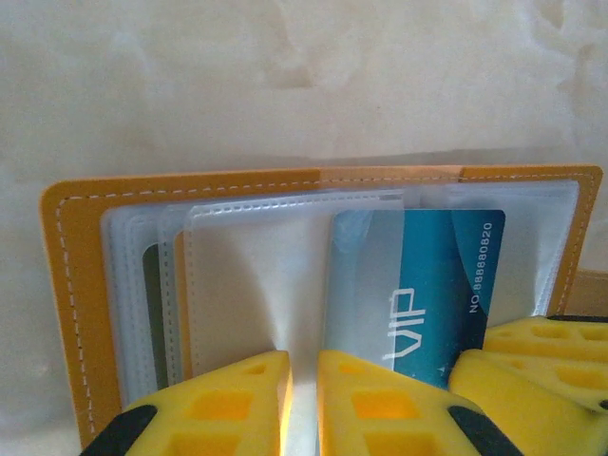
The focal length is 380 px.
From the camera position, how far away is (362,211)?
3.53 inches

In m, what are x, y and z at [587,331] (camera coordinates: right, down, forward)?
(0.091, 0.031, 0.116)

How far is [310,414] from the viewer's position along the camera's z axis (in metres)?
0.100

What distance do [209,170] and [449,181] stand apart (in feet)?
0.213

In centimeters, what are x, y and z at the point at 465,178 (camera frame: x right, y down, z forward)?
(4.8, -1.5, 10.6)

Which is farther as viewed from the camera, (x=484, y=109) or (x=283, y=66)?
(x=484, y=109)

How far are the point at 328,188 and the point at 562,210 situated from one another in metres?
0.085

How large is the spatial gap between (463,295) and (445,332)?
1.2cm

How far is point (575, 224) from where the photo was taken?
12.7 centimetres

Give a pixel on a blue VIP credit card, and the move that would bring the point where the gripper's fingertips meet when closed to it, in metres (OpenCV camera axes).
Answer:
[427, 285], offset (0.035, -0.019, 0.008)

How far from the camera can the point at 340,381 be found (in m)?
0.073

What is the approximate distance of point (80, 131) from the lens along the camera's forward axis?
0.073 metres

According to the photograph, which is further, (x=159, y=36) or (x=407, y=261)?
(x=407, y=261)

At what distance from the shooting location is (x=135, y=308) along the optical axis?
77 millimetres

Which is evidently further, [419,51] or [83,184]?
[419,51]

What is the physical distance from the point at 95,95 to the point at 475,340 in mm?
117

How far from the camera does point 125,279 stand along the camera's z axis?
0.248 feet

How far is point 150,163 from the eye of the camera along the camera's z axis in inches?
3.12
